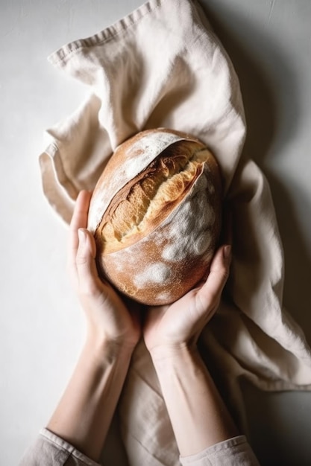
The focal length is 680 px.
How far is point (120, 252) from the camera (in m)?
0.753
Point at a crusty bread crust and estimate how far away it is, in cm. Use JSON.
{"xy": [157, 216], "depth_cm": 74.8}
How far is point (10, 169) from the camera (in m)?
0.864
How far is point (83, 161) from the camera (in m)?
0.844
